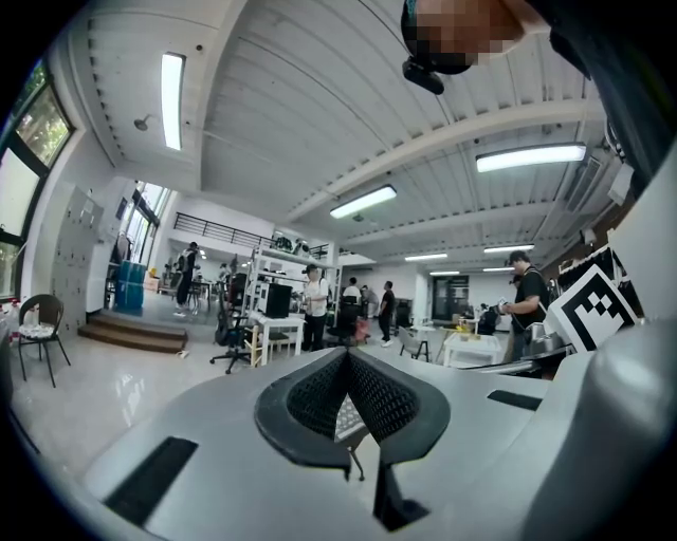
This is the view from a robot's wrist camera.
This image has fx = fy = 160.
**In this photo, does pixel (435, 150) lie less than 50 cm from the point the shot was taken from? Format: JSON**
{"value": false}

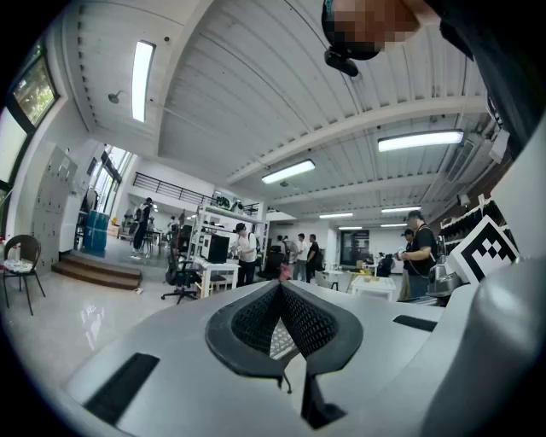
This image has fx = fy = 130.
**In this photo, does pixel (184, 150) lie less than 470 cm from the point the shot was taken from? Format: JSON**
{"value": true}

